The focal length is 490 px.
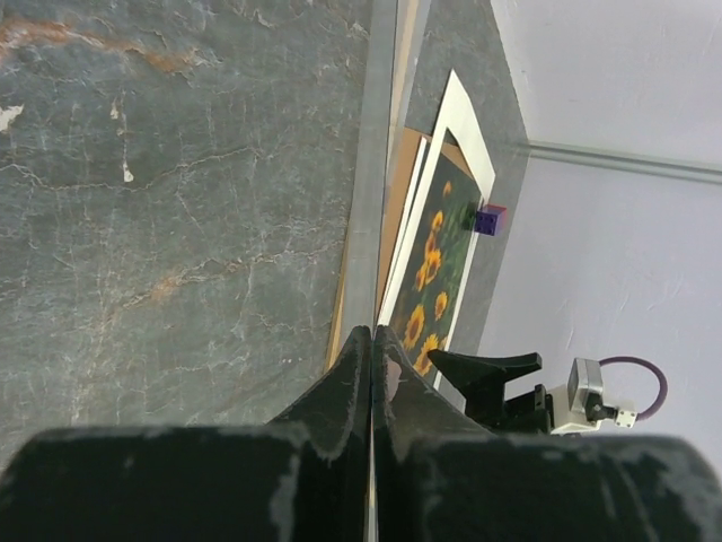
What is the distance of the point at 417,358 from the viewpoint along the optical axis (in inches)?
24.23

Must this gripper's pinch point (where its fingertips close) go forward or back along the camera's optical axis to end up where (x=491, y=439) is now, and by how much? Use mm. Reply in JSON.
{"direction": "back", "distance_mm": 116}

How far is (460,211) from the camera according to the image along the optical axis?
0.630 m

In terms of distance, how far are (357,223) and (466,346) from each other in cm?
54.4

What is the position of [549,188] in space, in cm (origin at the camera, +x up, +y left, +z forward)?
(17.3, -39.4, 100.0)

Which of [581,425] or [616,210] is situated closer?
[581,425]

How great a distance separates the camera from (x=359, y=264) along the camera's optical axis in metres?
0.409

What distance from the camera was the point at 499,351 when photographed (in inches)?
39.35

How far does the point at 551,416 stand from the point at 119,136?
1.472 feet

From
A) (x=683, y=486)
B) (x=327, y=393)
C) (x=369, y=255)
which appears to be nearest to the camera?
(x=683, y=486)

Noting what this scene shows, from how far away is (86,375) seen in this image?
20.8 cm

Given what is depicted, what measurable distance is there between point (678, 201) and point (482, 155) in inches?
20.12

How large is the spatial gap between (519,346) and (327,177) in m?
0.769

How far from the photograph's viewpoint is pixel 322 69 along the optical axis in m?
0.301

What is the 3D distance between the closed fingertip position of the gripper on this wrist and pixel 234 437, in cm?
11.6

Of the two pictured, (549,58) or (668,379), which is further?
(668,379)

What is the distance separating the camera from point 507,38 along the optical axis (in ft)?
2.084

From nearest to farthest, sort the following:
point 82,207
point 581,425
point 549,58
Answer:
point 82,207
point 581,425
point 549,58

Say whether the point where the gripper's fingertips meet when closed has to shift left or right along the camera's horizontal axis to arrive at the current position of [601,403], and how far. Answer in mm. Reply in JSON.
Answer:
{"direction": "right", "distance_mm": 221}

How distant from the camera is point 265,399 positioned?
0.334 metres

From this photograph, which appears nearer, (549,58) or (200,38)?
(200,38)

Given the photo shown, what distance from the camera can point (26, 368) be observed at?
0.185m

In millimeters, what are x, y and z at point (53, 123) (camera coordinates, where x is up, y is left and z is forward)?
(51, 107, 173)

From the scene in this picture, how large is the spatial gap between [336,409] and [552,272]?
3.213 feet

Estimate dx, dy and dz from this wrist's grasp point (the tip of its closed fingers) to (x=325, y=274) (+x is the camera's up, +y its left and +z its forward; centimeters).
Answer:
(1.6, 3.0, 21.5)

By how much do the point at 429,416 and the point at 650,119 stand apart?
0.868 m

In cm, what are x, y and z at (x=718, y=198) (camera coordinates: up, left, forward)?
(13.6, -66.6, 87.7)
